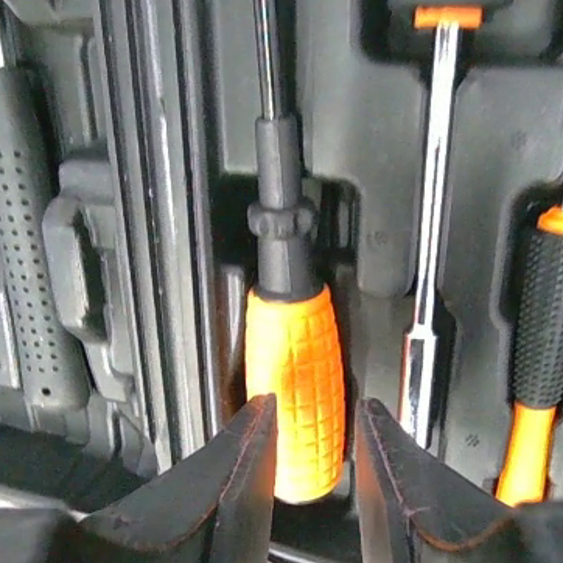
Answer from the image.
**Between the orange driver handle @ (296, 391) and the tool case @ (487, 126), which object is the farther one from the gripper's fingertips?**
the tool case

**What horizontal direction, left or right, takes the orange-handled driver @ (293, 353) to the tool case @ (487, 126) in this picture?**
right

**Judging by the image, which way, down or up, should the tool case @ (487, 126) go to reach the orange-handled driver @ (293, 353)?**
down

